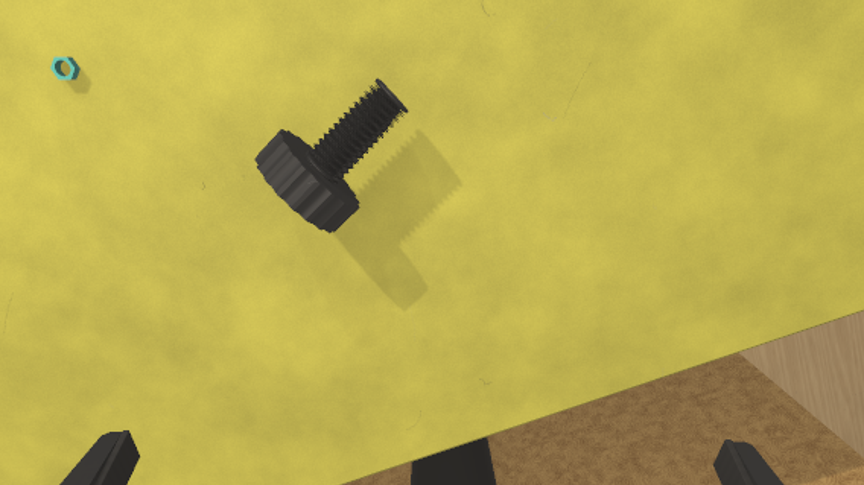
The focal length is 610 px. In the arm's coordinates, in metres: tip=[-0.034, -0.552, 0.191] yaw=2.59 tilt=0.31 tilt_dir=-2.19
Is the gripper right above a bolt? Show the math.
Bolt: pixel (329, 160)
Where the gripper would land: (421, 209)
Gap right in the picture ≈ -0.041 m
Gap up in the picture ≈ 0.028 m
Picture right, in the arm's axes = (cos(yaw), sin(yaw)) = (cos(2.59), sin(2.59)) = (-0.852, 0.524)
Picture up, in the arm's axes = (-sin(yaw), cos(yaw)) = (-0.524, -0.852)
Move = gap right * picture right + gap up * picture up = -0.041 * (-0.852, 0.524) + 0.028 * (-0.524, -0.852) = (0.020, -0.045) m
Target = tip + move = (-0.034, -0.552) + (0.020, -0.045) = (-0.014, -0.597) m
Distance to move = sqrt(0.020^2 + (-0.045)^2) = 0.049 m
Lined up (within 0.02 m)? 0.049 >= 0.02, so no
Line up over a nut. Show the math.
Nut: pixel (58, 70)
Where the gripper would land: (421, 209)
Gap right in the picture ≈ -0.166 m
Gap up in the picture ≈ 0.063 m
Picture right, in the arm's axes = (cos(yaw), sin(yaw)) = (cos(2.59), sin(2.59)) = (-0.852, 0.524)
Picture up, in the arm's axes = (-sin(yaw), cos(yaw)) = (-0.524, -0.852)
Move = gap right * picture right + gap up * picture up = -0.166 * (-0.852, 0.524) + 0.063 * (-0.524, -0.852) = (0.108, -0.141) m
Target = tip + move = (-0.034, -0.552) + (0.108, -0.141) = (0.074, -0.693) m
Distance to move = sqrt(0.108^2 + (-0.141)^2) = 0.178 m
Lined up before moving (within 0.02 m)? 0.178 >= 0.02, so no
